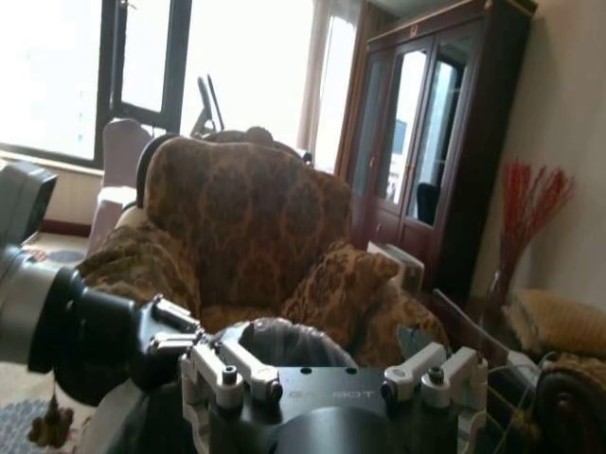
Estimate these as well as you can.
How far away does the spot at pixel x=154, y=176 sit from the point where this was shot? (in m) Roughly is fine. 1.31m.
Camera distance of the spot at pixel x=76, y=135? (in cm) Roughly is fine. 313cm.
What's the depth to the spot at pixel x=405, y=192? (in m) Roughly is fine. 2.70m.
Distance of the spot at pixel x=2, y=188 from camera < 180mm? No.
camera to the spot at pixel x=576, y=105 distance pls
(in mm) 1968mm.
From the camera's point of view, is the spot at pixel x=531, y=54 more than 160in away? No.
